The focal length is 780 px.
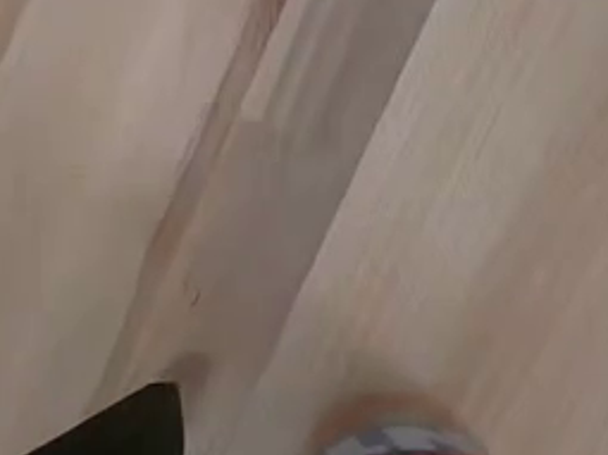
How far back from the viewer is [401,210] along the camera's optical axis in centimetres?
26.1

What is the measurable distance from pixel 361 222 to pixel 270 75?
0.085m

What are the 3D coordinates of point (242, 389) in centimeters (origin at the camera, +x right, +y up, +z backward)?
(-2.4, -6.4, -30.4)

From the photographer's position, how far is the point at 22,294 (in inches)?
12.31

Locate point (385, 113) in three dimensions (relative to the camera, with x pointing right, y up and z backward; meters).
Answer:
(0.028, 0.038, -0.264)

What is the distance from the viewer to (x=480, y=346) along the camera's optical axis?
0.839 ft

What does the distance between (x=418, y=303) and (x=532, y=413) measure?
54 mm

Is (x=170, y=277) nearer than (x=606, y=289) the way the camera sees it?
No

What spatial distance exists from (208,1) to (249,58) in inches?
1.10

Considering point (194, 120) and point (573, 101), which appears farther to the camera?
point (194, 120)

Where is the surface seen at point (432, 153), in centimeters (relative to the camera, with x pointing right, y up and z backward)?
(4.4, 2.5, -26.2)

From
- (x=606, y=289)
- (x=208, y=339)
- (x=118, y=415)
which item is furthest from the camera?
(x=208, y=339)

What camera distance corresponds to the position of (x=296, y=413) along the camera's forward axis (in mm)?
258

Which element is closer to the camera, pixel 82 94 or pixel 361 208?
pixel 361 208

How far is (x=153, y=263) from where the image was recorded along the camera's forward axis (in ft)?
1.018

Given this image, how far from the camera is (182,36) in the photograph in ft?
1.040

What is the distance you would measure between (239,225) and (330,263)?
2.38 inches

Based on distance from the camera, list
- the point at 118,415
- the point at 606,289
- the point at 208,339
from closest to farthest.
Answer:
the point at 118,415 < the point at 606,289 < the point at 208,339

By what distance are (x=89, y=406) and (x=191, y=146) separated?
0.110m

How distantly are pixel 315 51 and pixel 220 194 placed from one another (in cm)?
6.8

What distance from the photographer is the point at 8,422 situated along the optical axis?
30.9cm

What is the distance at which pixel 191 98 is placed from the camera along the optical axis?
315 millimetres

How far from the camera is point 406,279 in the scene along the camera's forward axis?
10.19 inches
